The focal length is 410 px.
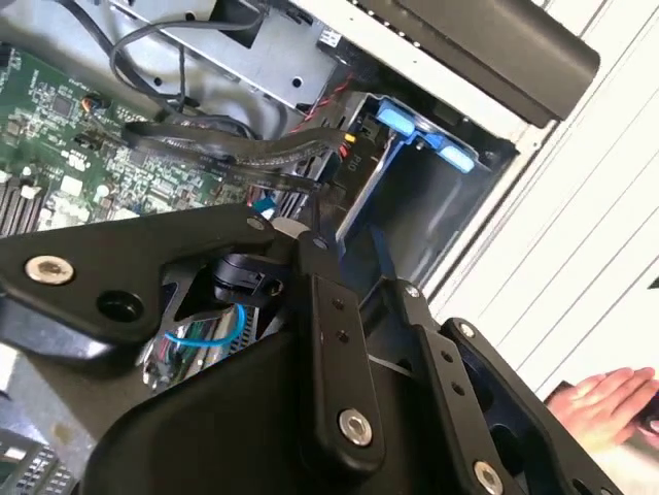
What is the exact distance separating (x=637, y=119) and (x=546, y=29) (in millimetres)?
240

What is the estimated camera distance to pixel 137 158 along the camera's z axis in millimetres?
308

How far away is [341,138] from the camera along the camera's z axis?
0.572 feet

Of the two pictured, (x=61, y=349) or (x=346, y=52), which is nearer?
(x=61, y=349)

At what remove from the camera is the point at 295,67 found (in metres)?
0.218

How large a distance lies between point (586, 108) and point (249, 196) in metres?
0.278

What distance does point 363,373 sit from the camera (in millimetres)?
77

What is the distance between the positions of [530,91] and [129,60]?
0.895ft

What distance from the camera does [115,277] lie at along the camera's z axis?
7.2cm

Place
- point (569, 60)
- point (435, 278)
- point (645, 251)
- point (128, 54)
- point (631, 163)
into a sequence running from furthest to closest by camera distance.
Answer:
point (645, 251) > point (631, 163) > point (128, 54) > point (435, 278) > point (569, 60)

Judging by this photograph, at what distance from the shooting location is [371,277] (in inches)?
5.24

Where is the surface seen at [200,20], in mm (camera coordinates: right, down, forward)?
(-66, -116, 208)

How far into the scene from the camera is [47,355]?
2.49 inches

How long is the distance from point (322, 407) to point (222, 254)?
0.048 metres

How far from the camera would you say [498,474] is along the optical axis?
6.9cm

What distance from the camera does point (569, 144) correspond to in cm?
33.6

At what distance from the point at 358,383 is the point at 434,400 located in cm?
1.7

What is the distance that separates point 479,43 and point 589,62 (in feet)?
0.157

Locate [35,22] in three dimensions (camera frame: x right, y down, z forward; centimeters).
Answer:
(-20.5, -15.7, 28.3)

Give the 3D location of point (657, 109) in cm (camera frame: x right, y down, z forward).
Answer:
(26.7, -11.0, 32.7)

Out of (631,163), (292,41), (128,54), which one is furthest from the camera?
(631,163)

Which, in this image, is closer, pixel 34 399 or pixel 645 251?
pixel 34 399

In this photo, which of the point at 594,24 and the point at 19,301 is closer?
the point at 19,301
